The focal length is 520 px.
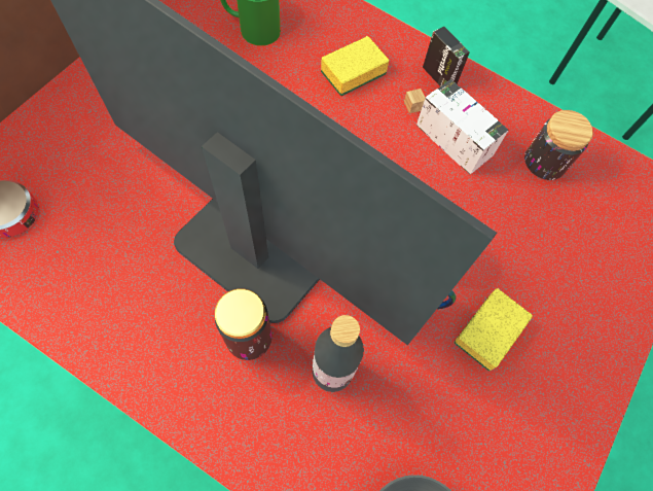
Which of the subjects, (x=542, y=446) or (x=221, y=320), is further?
(x=542, y=446)

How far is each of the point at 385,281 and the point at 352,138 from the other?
21.5 cm

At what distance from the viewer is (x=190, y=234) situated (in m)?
0.829

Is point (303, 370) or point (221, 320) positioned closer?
point (221, 320)

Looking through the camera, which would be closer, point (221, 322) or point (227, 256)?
point (221, 322)

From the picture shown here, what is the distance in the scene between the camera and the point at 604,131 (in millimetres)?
2112

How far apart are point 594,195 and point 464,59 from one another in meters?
0.333

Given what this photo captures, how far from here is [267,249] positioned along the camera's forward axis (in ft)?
2.707

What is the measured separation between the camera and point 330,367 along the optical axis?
61.7 centimetres

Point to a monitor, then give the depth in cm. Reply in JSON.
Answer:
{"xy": [261, 162], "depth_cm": 57.2}

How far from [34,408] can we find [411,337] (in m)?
1.374

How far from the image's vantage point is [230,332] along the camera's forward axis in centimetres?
64.3

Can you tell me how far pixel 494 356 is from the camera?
2.455ft

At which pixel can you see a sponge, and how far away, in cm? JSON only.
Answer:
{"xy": [354, 66], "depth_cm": 95.2}

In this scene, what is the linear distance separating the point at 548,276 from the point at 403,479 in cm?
40.4

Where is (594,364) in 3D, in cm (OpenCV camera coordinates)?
(41.3, 18.4, 78.2)

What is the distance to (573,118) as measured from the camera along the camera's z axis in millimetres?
844

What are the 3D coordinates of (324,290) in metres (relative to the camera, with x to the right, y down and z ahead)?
(-0.003, 0.070, 0.812)

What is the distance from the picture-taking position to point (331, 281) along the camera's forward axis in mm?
715

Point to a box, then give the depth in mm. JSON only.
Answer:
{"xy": [461, 126], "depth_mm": 859}
